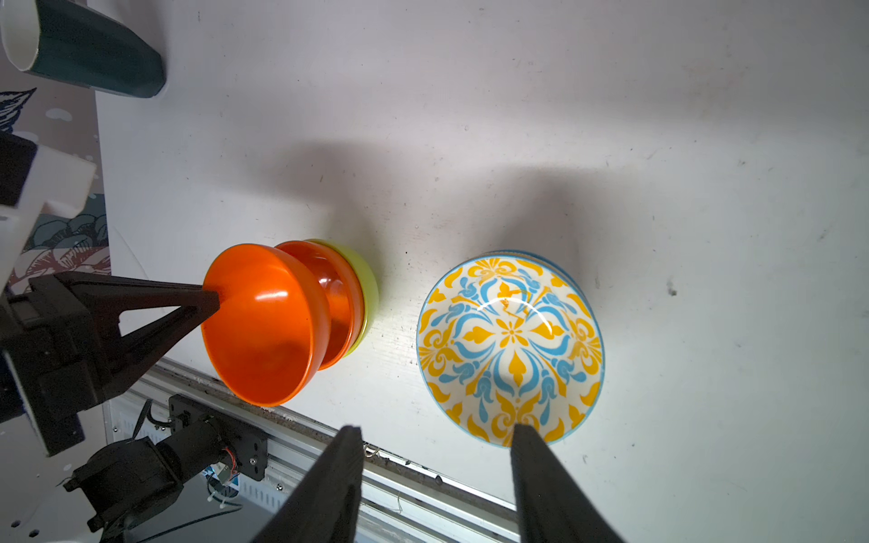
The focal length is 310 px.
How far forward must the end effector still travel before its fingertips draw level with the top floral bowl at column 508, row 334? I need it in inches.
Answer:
It's 5.2 in.
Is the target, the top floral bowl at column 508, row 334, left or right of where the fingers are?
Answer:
Right, that's it.
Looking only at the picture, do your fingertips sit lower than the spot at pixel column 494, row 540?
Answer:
No.
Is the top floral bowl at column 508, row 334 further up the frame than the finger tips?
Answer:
Yes.
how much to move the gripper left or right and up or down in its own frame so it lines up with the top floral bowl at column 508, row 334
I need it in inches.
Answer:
The gripper should go 2.2 in to the right and 2.5 in down.
